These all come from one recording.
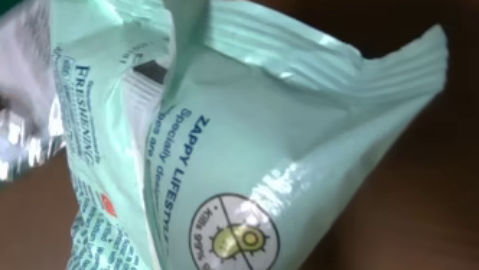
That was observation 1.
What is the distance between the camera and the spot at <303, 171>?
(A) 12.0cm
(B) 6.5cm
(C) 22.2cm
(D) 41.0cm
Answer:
B
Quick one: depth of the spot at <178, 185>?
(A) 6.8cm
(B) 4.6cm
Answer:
A
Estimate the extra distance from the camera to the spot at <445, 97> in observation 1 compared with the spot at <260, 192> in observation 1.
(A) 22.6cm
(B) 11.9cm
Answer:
B
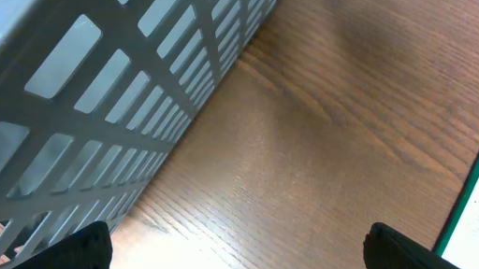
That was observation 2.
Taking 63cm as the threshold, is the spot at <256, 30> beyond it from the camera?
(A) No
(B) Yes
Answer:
A
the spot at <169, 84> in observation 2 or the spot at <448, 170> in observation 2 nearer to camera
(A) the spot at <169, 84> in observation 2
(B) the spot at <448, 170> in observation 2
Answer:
A
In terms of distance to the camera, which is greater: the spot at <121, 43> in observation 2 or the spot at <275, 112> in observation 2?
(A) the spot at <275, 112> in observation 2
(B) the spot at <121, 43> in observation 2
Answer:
A
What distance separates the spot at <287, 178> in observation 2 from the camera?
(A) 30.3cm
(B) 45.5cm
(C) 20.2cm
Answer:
A
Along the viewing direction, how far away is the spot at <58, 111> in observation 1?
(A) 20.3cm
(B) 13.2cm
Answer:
A
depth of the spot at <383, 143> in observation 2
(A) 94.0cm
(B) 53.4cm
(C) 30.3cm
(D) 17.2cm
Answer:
C
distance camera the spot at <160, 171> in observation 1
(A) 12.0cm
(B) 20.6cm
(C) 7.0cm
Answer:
C
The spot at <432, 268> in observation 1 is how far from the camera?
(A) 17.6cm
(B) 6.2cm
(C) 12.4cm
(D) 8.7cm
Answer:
A
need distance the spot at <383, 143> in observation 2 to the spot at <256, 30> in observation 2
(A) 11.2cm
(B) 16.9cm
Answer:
B
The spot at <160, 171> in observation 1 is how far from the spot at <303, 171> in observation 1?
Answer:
2.1cm
